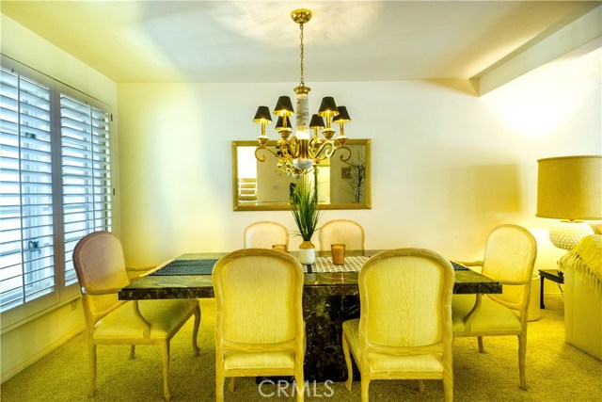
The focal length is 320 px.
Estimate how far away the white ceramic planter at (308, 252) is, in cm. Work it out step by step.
Opposite edges: (307, 241), (307, 265)
True size ≈ 16.0 cm
Size in pixels = 265 - 241 = 24 px
Distance from the camera = focal length × true size / size in pixels = 320 × 16.0 / 24 = 213.3 cm
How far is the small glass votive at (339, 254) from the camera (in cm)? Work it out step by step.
Opposite edges: (338, 243), (338, 265)
True size ≈ 14.4 cm
Size in pixels = 265 - 243 = 22 px
Distance from the camera = focal length × true size / size in pixels = 320 × 14.4 / 22 = 209.5 cm
